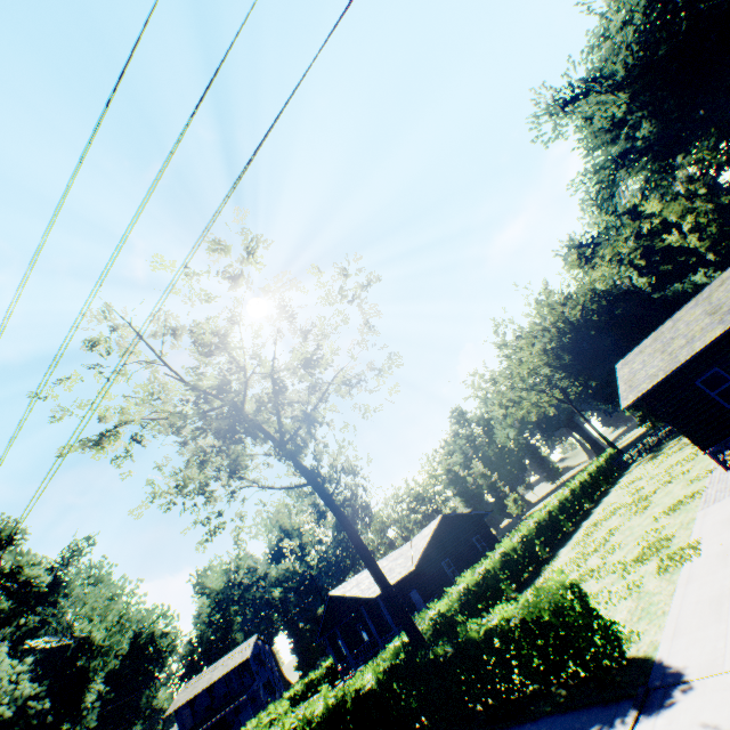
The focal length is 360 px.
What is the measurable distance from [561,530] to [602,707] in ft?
81.0

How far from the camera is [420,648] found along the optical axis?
12.7 metres

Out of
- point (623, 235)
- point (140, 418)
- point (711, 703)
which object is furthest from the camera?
point (623, 235)

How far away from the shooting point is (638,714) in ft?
22.4

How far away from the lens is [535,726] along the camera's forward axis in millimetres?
8594

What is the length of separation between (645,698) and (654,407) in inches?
571

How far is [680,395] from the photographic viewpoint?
17.1m

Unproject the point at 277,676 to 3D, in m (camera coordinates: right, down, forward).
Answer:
(-13.10, 46.85, 54.81)

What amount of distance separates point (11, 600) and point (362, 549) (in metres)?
29.7

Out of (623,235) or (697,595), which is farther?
(623,235)

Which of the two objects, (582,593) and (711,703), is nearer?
(711,703)

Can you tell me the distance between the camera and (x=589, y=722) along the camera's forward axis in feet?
24.5

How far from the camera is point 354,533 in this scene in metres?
19.1

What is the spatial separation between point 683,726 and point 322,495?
1566 cm

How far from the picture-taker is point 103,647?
26281 millimetres

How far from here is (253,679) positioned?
4775 centimetres

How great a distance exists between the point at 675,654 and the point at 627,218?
208 ft

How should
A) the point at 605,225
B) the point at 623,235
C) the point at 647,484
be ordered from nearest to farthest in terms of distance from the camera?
the point at 647,484 → the point at 623,235 → the point at 605,225

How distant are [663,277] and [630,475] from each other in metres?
30.1

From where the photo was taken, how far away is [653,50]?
3325 centimetres

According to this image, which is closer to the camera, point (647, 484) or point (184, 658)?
point (647, 484)

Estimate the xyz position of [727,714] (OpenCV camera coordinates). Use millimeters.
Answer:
(5585, 5391, 5629)

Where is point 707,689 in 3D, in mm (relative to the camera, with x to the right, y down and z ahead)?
(5972, 5654, 6359)
